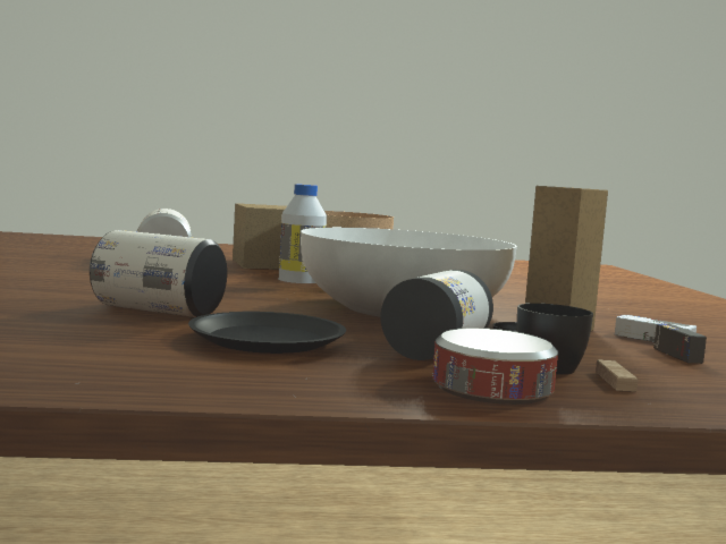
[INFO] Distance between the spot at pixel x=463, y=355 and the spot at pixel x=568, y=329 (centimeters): 11.8 centimetres
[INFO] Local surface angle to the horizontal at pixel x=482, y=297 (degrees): 65 degrees
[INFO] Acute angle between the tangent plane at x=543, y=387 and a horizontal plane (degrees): 90 degrees
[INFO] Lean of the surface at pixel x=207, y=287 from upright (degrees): 0 degrees
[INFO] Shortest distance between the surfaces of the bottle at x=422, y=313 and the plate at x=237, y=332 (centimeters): 3.3 centimetres
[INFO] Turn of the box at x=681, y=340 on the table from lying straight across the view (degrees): 79 degrees
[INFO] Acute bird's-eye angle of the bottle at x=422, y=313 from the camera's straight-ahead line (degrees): 26 degrees
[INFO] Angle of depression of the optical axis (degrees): 7 degrees
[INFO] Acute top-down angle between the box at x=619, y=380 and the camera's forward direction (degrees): 0 degrees
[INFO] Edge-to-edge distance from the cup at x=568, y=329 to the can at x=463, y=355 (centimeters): 2.2 centimetres
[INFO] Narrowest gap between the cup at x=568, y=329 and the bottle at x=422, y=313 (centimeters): 3.5 centimetres
